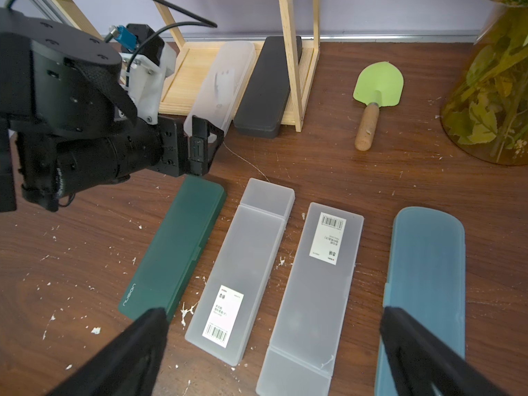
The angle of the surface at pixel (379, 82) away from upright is 84°.
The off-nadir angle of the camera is 27°.
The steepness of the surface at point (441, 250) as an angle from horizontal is 1°.
